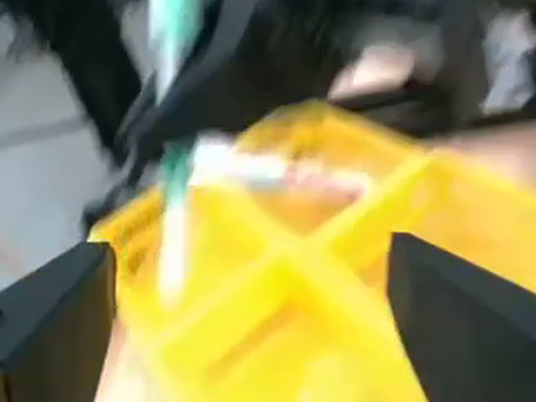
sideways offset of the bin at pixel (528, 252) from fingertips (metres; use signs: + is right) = 0.185
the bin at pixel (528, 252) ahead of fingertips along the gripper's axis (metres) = 0.185
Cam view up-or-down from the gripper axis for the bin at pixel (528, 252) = down
